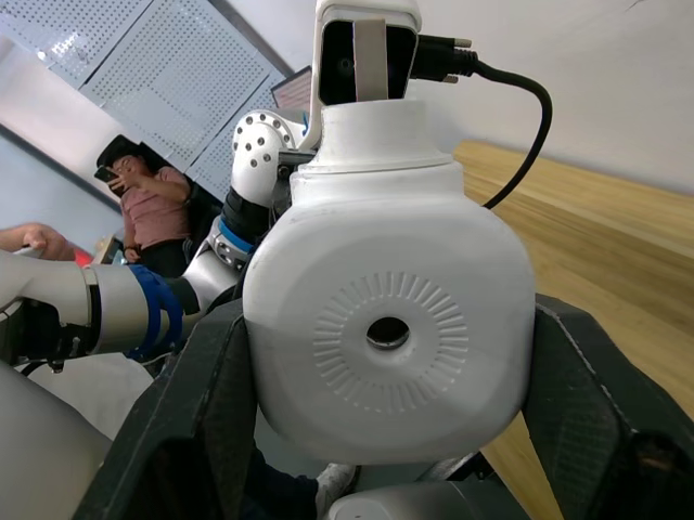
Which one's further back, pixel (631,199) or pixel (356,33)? pixel (631,199)
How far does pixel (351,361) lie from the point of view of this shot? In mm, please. 82
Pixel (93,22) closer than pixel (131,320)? no
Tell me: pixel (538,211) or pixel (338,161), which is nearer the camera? pixel (338,161)
